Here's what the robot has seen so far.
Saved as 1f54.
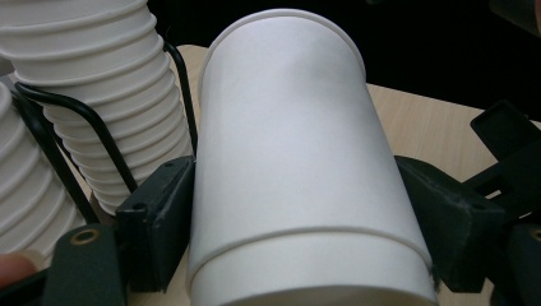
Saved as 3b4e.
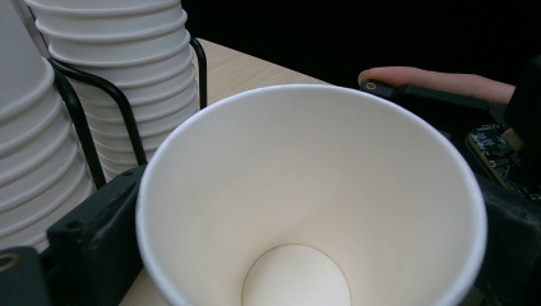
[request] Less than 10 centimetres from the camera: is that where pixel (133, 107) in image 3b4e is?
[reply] No
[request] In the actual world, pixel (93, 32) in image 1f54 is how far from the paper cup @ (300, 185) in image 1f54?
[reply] Looks like 14.4 centimetres.
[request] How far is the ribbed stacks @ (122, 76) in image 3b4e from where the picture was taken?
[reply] Maybe 16.4 centimetres.
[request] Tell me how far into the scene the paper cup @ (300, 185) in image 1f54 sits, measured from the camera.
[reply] That's 6.3 centimetres.
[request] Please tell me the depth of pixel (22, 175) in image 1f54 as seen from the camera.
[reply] The depth is 12.8 centimetres.
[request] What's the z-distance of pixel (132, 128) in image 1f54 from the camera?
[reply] That's 17.5 centimetres.
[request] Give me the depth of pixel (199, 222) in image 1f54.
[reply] It's about 7.1 centimetres away.
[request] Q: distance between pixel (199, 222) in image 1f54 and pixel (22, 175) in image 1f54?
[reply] Just about 11.3 centimetres.
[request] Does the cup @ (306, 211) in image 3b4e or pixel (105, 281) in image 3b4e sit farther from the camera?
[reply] That would be the cup @ (306, 211) in image 3b4e.
